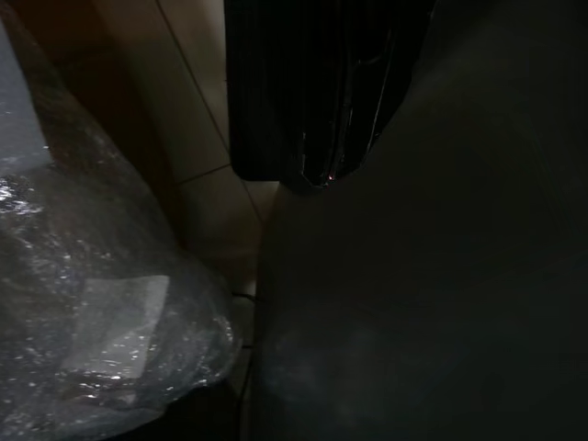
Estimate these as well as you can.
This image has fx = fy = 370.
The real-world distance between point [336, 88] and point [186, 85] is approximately 65.5 cm.
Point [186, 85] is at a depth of 65.1 cm.
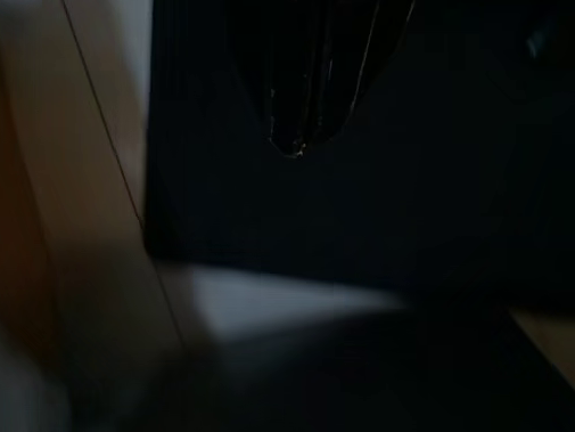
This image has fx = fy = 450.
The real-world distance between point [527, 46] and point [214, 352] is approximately 65.7 cm.
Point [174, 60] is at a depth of 62.1 cm.
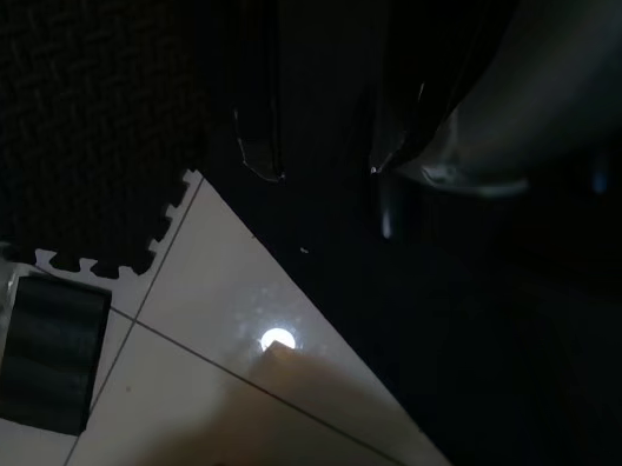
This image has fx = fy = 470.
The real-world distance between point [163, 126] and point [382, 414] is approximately 45.0 cm.
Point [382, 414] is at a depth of 60.2 cm.
